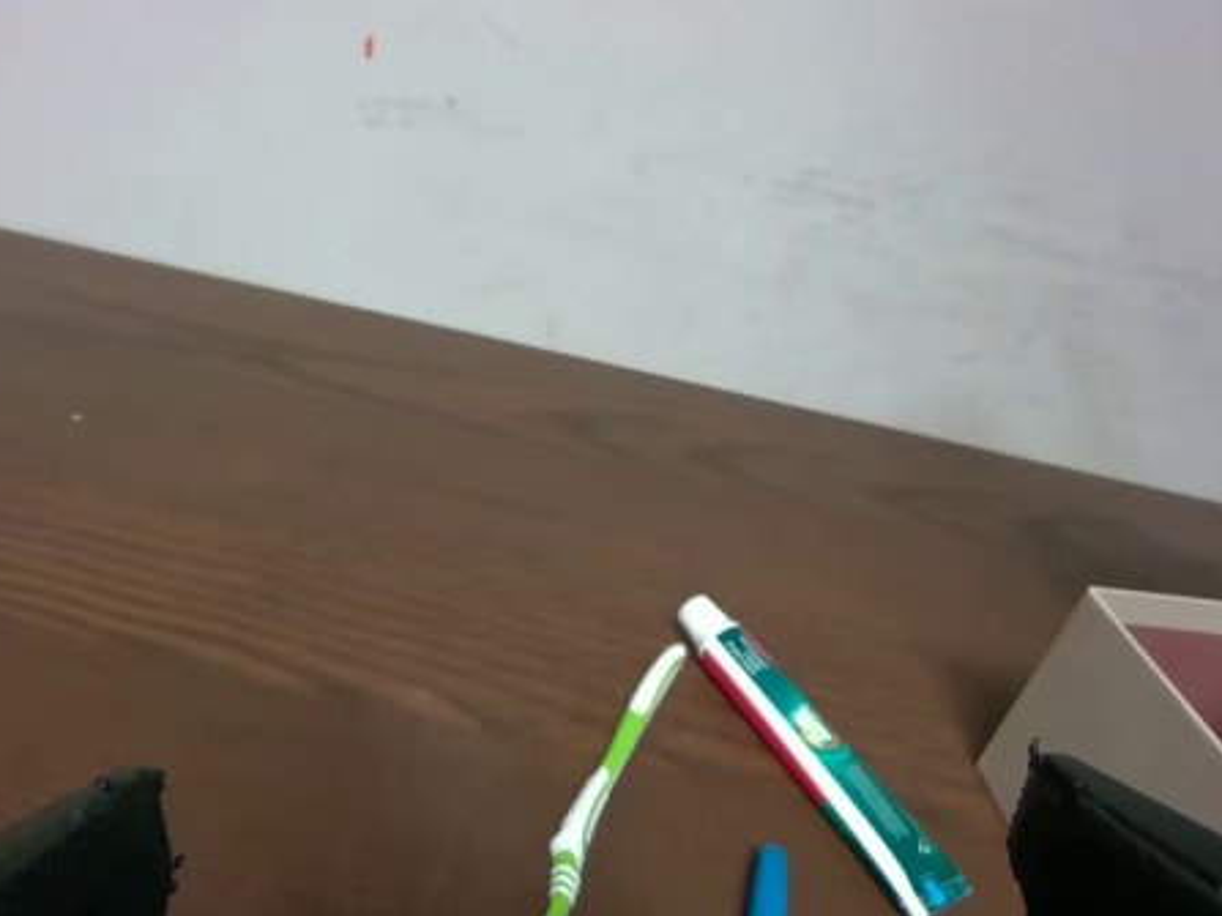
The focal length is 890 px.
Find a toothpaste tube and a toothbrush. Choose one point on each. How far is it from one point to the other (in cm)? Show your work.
Toothpaste tube: pixel (925, 884), depth ≈ 28.9 cm
Toothbrush: pixel (572, 843), depth ≈ 27.7 cm
Difference in the image plane ≈ 11.7 cm
Depth difference = 28.9 - 27.7 = 1.2 cm
Straight-line distance = √(difference in the image plane² + depth difference²) = √(11.7² + 1.2²) = 11.8 cm
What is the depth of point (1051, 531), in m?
0.538
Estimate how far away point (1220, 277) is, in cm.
54.8
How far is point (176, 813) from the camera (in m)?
0.268
